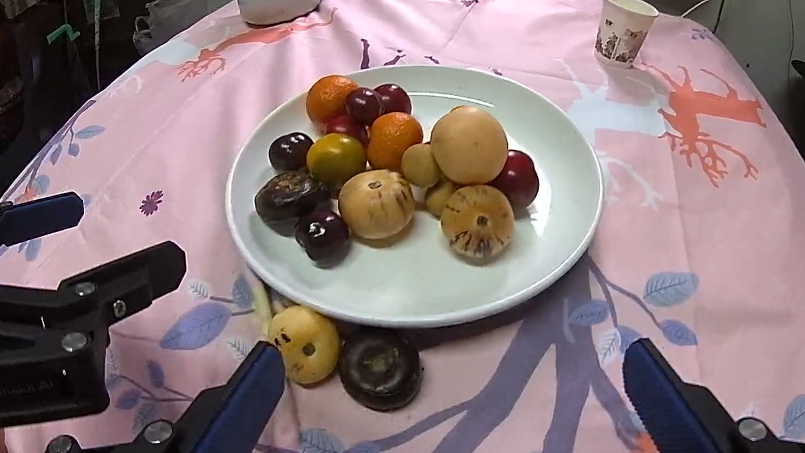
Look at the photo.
Input: If you flipped this picture across its horizontal axis, on which side of the paper cup would the yellow fruit seen at column 303, row 335 be: right or left?
Output: Left
Input: If you sort the tan round fruit seen at column 470, row 146 and the paper cup by x ascending, which is at index 0, the paper cup or the tan round fruit seen at column 470, row 146?
Output: The tan round fruit
Input: If the tan round fruit seen at column 470, row 146 were stacked directly on top of the yellow fruit seen at column 303, row 335, which way would the tan round fruit seen at column 470, row 146 have to shift sideways in the image: right or left?
Output: Left
